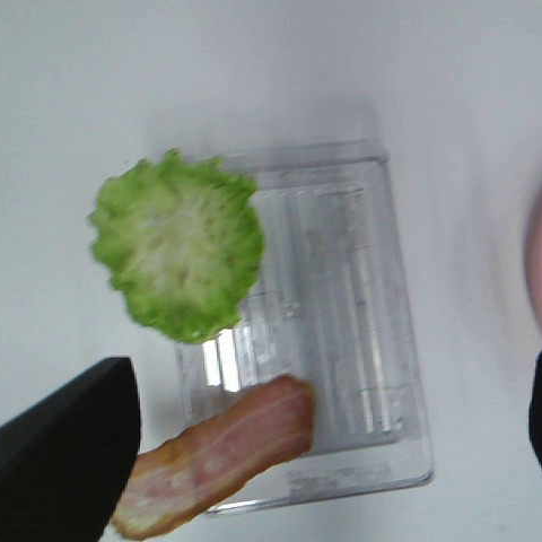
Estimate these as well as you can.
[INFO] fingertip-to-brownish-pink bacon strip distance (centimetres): 20.7
